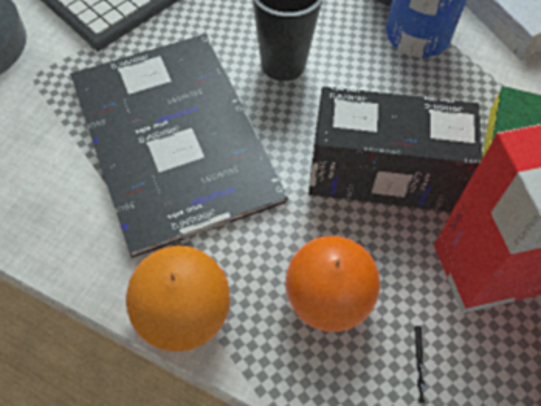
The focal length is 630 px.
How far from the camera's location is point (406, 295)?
0.54 metres

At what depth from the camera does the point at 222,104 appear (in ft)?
2.03

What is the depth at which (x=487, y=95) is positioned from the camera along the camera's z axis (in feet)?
2.12

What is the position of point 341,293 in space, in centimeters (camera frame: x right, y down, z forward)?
(5.2, 6.7, 46.8)

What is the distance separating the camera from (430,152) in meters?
0.51

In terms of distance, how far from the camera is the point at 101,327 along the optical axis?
52.0cm

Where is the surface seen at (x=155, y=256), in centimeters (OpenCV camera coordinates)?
(-8.7, 4.1, 47.7)

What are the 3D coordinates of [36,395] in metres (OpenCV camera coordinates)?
(-0.406, 0.334, 1.092)

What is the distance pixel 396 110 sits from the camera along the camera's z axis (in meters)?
0.53

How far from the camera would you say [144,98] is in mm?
620

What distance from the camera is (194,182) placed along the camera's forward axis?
1.884 ft

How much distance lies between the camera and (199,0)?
70.5 centimetres
